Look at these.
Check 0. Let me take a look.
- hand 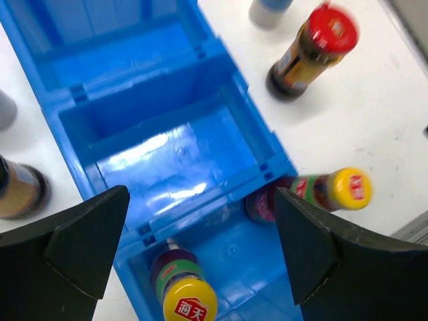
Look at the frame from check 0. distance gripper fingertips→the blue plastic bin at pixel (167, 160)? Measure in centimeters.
22.6
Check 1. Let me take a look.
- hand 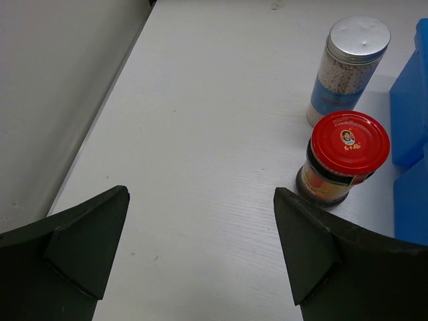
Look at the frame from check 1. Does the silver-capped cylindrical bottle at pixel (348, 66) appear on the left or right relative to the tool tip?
right
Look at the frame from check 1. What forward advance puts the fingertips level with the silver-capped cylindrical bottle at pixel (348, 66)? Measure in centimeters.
17.1
